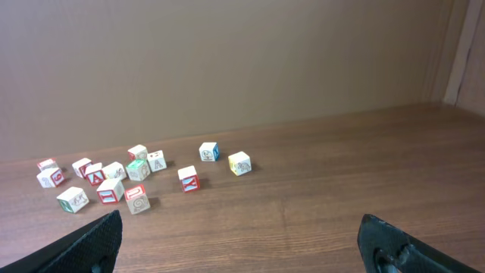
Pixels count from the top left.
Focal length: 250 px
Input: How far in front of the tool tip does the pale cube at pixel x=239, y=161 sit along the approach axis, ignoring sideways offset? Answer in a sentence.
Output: The pale cube at pixel x=239, y=161 lies ahead of the gripper tips, along the gripper axis, by 31.7 cm.
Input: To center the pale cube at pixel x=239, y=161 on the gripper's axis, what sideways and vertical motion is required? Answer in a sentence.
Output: The sideways and vertical offset from the gripper's axis to the pale cube at pixel x=239, y=161 is 0.3 cm to the left and 15.8 cm down.
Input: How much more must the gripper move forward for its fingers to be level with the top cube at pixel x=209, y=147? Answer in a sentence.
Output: The axial distance from the jaws to the top cube at pixel x=209, y=147 is 38.0 cm.
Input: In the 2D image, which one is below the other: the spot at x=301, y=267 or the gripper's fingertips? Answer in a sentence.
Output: The spot at x=301, y=267 appears below the gripper's fingertips in the 2D image.
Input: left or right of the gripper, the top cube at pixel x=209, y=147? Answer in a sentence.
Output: With respect to the fingers, the top cube at pixel x=209, y=147 is located on the left.
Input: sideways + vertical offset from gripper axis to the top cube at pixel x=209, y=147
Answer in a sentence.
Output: The sideways and vertical offset from the gripper's axis to the top cube at pixel x=209, y=147 is 6.6 cm to the left and 16.1 cm down.
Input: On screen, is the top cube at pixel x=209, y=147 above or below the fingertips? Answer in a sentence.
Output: The top cube at pixel x=209, y=147 appears above the fingertips in the camera image.
